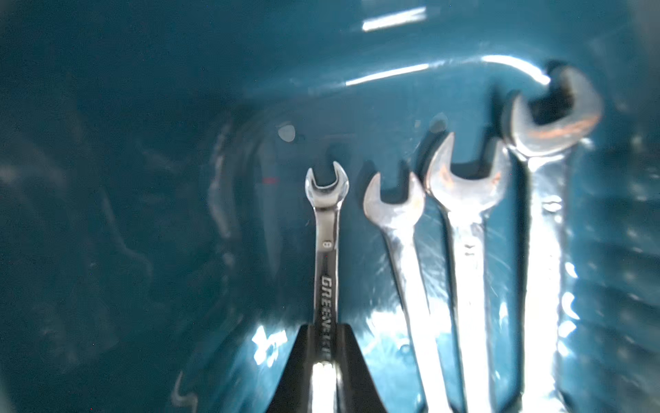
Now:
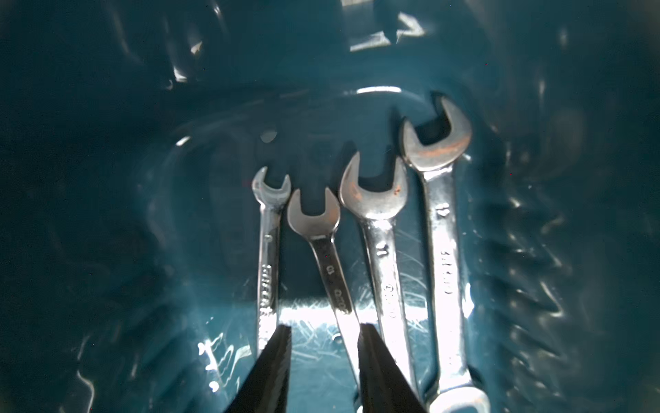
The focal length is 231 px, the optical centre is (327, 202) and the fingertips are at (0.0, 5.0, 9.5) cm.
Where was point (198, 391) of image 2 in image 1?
[251, 391]
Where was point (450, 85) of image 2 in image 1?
[573, 54]
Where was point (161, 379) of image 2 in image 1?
[218, 378]
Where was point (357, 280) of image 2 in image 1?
[431, 283]
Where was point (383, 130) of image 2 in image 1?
[479, 108]
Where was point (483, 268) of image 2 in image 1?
[594, 275]
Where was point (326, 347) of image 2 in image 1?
[390, 354]
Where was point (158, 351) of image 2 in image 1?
[216, 348]
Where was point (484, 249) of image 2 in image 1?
[597, 252]
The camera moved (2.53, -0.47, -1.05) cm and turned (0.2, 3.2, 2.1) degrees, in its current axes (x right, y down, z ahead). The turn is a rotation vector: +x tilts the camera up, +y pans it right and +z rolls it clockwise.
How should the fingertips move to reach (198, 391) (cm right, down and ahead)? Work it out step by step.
In image 1: (251, 391)
Lens distortion: small
Corrected for the turn = (251, 391) rotated by (-0.2, -3.2, -2.1) degrees = (243, 399)
Shift in x = 243 - 198 = 45 px
Pixels from centre = 243 - 327 = -84 px
Depth = (focal length * move right - pixels from centre * move ahead) / shift = (231 * 2.53 - (-84) * (-1.05)) / 45 = (584.43 - 88.2) / 45 = 496.23 / 45 = 11.0 cm
Right of the camera: about -6.2 cm
Down from the camera: about 8.4 cm
From the fingertips = (right, down, depth) - fingertips = (-6.2, 8.4, 11.0) - (0.0, 5.0, 9.5) = (-6.2, 3.4, 1.5) cm
Between the fingers? no
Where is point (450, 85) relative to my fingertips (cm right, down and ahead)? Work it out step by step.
In image 1: (573, 54)
Lens distortion: small
Corrected for the turn = (573, 54) rotated by (-0.2, -3.2, -2.1) degrees = (541, 55)
Shift in x = 541 - 450 = 91 px
Pixels from centre = 541 - 327 = 214 px
Depth = (focal length * move right - pixels from centre * move ahead) / shift = (231 * 2.53 - 214 * (-1.05)) / 91 = (584.43 - (-224.7)) / 91 = 809.13 / 91 = 8.9 cm
Right of the camera: about 4.7 cm
Down from the camera: about -4.2 cm
From the fingertips = (right, down, depth) - fingertips = (4.7, -4.2, 8.9) - (0.0, 5.0, 9.5) = (4.7, -9.2, -0.6) cm
Between the fingers? no
